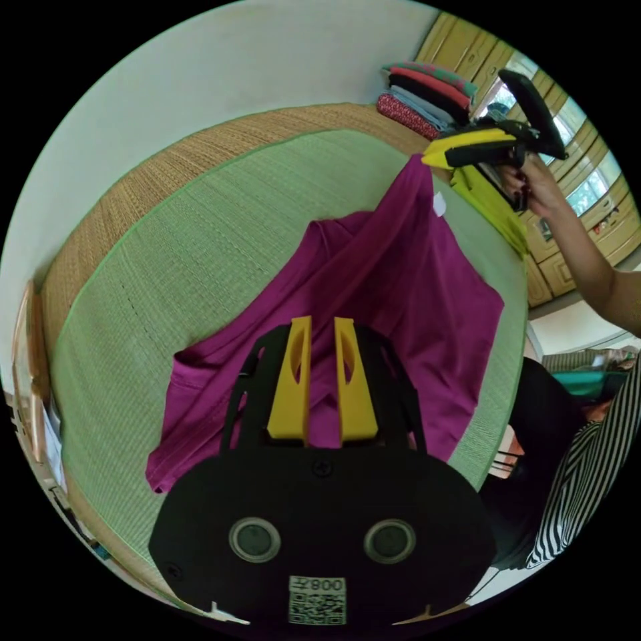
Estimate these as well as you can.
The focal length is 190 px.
viewer distance to the point at 356,434: 62 millimetres
additional distance the point at 437,284 beyond the point at 366,438: 183 millimetres
range the point at 479,419 to the point at 183,412: 403 millimetres
the point at 183,412 distance from lens: 159 millimetres
the point at 479,419 camera range: 208 millimetres
the point at 394,296 z-depth: 229 millimetres
